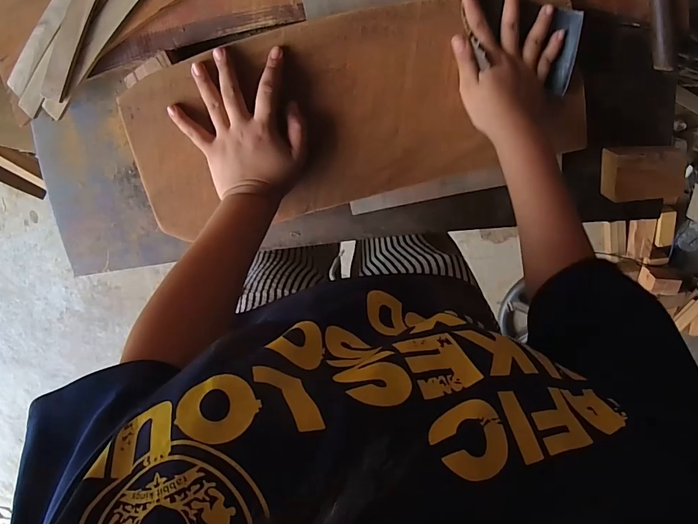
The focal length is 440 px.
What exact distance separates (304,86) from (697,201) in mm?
1530

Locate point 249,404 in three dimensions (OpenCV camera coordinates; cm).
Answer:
(-4.3, 6.0, 17.6)

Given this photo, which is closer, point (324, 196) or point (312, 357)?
point (312, 357)

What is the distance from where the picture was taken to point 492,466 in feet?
0.553

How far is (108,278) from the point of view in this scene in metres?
1.432

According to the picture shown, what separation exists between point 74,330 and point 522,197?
5.739 ft

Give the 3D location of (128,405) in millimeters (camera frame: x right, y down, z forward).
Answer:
(-126, 78, 215)

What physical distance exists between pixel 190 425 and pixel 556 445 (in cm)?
16.9

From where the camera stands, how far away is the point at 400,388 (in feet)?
0.652

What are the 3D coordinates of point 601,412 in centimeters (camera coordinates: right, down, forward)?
(14.2, 8.6, 20.9)

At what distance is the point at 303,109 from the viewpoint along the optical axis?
419 mm

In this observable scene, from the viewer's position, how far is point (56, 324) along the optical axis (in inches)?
59.53

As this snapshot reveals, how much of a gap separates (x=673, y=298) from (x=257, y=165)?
5.380 feet

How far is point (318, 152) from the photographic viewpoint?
1.463 ft

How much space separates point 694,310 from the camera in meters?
1.472

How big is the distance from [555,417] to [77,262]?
62.7 centimetres

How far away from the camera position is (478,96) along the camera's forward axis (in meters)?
0.388

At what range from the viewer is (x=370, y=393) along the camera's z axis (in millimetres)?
193

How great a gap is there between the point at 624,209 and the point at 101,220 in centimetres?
72.8
